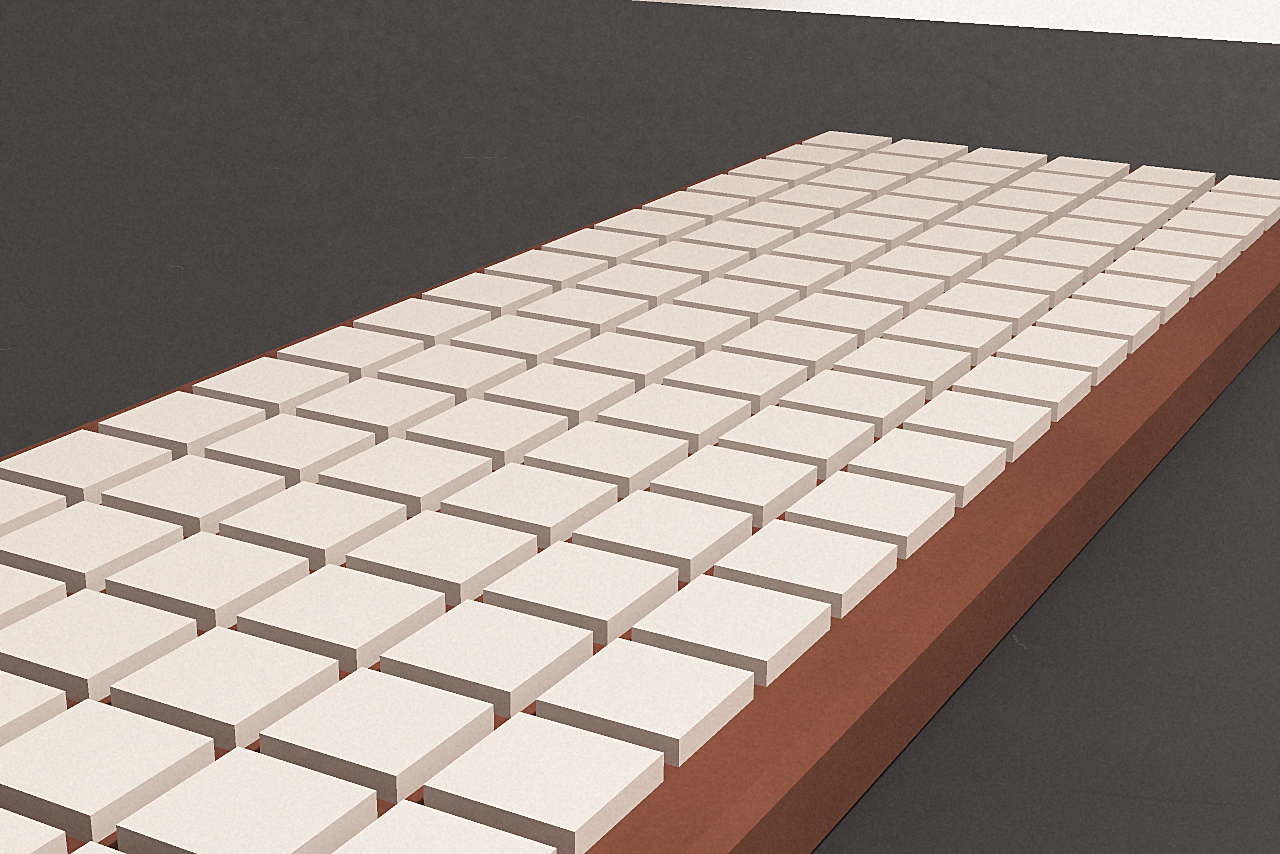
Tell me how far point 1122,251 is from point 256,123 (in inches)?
11.17

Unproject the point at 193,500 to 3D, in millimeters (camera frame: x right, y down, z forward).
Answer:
(-55, 9, 239)

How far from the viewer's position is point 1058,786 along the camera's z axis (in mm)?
209

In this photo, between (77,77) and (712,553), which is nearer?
(712,553)

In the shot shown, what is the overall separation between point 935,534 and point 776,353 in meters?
0.066

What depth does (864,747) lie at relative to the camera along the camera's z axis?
0.659 ft

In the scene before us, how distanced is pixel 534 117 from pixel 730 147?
0.229 ft

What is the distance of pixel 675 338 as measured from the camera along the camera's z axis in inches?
12.03

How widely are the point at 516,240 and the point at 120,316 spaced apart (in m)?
0.095

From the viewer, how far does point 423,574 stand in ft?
0.717

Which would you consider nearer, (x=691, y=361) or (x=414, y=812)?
(x=414, y=812)

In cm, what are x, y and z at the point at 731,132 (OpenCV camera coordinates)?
(2.6, -8.4, 55.1)

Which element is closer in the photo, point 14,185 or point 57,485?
point 57,485

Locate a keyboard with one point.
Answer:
(615,515)

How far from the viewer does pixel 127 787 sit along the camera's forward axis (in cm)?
17.4

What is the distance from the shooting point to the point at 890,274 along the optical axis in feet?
1.122

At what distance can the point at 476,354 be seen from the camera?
0.972 feet

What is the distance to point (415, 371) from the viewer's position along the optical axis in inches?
11.34
